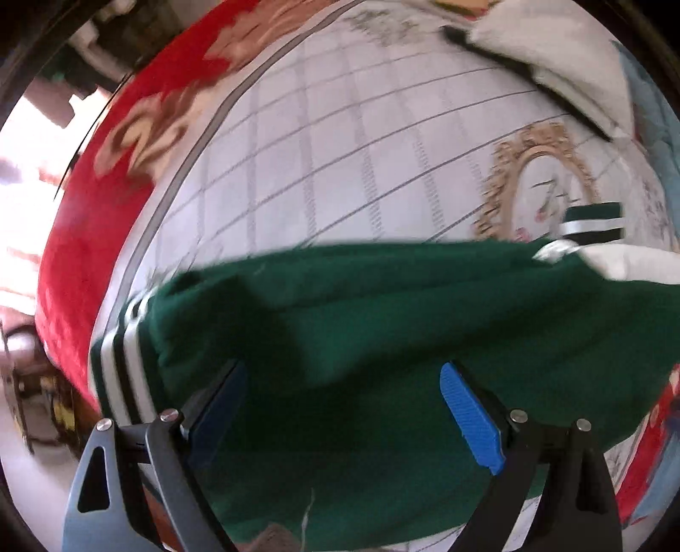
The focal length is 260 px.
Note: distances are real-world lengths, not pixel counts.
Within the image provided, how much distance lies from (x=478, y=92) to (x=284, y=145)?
228 mm

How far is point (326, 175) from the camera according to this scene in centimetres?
20.4

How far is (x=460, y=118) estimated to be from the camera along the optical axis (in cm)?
20.0

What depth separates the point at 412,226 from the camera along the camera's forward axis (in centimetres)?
19.4

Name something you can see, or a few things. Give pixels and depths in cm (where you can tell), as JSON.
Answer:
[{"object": "white sleeve", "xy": [629, 263]}, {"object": "striped hem", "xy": [123, 361]}, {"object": "dark green jacket", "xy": [383, 331]}, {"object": "gold oval motif", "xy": [540, 170], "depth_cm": 18.8}, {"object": "striped cuff", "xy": [593, 223]}, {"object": "white quilted bedspread", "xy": [340, 149], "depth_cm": 20.5}]

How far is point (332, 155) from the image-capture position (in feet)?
0.673

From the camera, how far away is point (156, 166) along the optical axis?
23.6 cm

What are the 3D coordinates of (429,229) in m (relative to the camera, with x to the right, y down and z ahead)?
(0.070, -0.045, 0.193)

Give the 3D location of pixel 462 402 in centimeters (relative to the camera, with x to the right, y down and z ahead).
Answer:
(4.7, 4.4, 8.5)

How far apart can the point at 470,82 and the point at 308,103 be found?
0.192 m

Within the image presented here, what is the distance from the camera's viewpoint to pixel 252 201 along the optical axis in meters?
0.207

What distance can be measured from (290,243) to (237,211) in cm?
5.9

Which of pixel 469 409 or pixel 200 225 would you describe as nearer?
pixel 469 409

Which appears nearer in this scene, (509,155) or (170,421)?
(170,421)

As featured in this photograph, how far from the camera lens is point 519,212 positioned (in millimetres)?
187

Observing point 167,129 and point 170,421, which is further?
point 167,129

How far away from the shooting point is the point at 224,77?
237 millimetres

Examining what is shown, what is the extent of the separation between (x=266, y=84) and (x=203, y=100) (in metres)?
0.094
